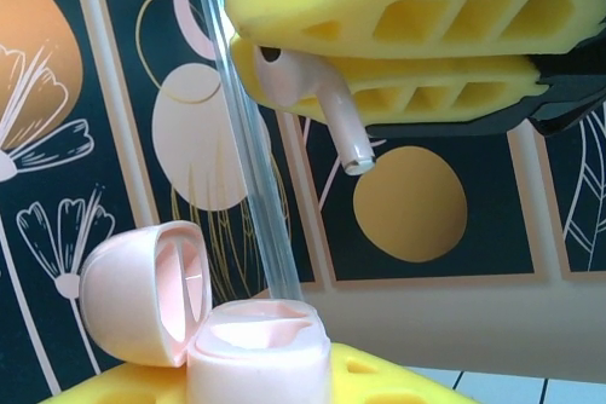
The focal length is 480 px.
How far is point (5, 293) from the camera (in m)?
0.52
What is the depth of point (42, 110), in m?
0.59
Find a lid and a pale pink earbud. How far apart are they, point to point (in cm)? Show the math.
Lid: pixel (144, 288), depth: about 6.8 cm
Pale pink earbud: pixel (289, 75), depth: about 8.7 cm
Offset in the image plane: about 4.1 cm
Depth offset = 8.7 - 6.8 = 1.9 cm
Total distance = sqrt(offset in the image plane^2 + depth offset^2) = sqrt(4.1^2 + 1.9^2) = 4.5 cm
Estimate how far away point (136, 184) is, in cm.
68.1
